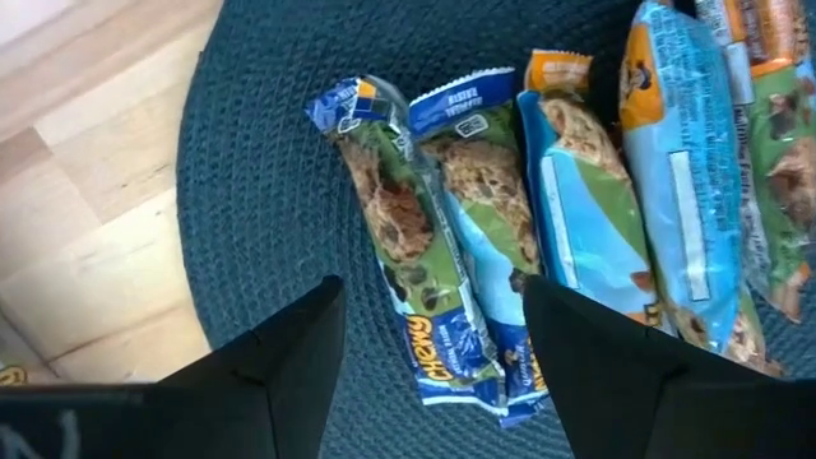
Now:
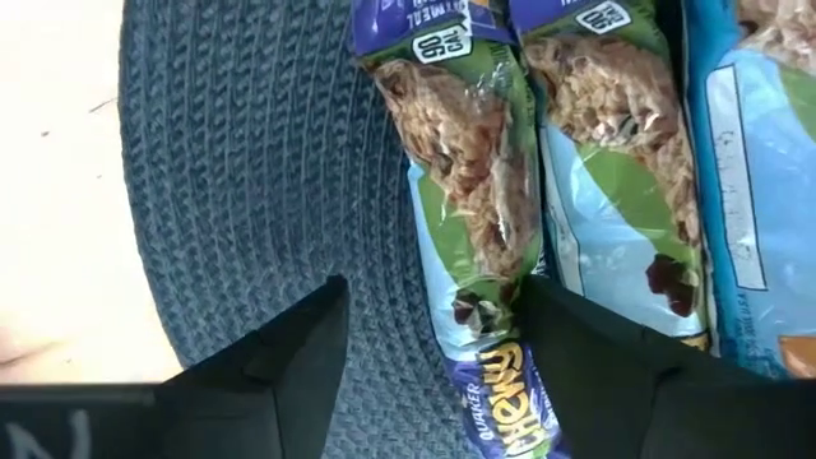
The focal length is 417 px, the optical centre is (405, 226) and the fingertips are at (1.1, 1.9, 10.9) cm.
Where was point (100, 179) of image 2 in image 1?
[158, 215]
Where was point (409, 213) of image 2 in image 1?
[368, 239]
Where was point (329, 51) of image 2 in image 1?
[313, 134]
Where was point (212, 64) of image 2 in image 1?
[237, 142]
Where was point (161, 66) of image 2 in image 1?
[205, 143]
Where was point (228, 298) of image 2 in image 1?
[244, 297]
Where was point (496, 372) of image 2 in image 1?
[414, 330]
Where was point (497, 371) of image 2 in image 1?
[415, 329]
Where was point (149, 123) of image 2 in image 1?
[195, 179]
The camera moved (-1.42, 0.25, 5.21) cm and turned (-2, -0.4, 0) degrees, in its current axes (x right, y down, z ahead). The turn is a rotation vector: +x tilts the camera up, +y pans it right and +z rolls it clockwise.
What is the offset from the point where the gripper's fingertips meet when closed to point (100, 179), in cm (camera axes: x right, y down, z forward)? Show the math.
Same point in image 1: (158, 215)
Lens distortion: small
With the camera's turn undone = (158, 215) rotated by (2, 0.4, 0) degrees = (162, 200)
Parallax in x = 162 - 100 = 62 px
Pixels from centre = 162 - 405 = -243 px
Depth = (focal length * move right - pixels from centre * move ahead) / parallax = (417 * (-1.42) - (-243) * 5.21) / 62 = (-592.14 - (-1266.03)) / 62 = 673.89 / 62 = 10.9 cm
Right of the camera = (x - centre x) * depth / focal length = (100 - 405) * 10.9 / 417 = -8.0 cm
Down from the camera = (y - centre y) * depth / focal length = (179 - 226) * 10.9 / 417 = -1.2 cm
From the fingertips = (right, down, depth) - fingertips = (-8.0, -1.2, 10.9) - (1.1, 1.9, 10.9) = (-9.1, -3.1, 0.0) cm
Between the fingers? no
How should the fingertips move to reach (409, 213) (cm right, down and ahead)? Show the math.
Same point in image 1: (368, 239)
Lens distortion: small
With the camera's turn undone = (368, 239) rotated by (2, 0.4, 0) degrees = (371, 224)
Parallax in x = 371 - 409 = -38 px
Pixels from centre = 371 - 405 = -34 px
Depth = (focal length * move right - pixels from centre * move ahead) / parallax = (417 * (-1.42) - (-34) * 5.21) / (-38) = (-592.14 - (-177.14)) / (-38) = -415 / (-38) = 10.9 cm
Right of the camera = (x - centre x) * depth / focal length = (409 - 405) * 10.9 / 417 = 0.1 cm
Down from the camera = (y - centre y) * depth / focal length = (213 - 226) * 10.9 / 417 = -0.3 cm
From the fingertips = (right, down, depth) - fingertips = (0.1, -0.3, 10.9) - (1.1, 1.9, 10.9) = (-1.0, -2.2, 0.0) cm
Between the fingers? no
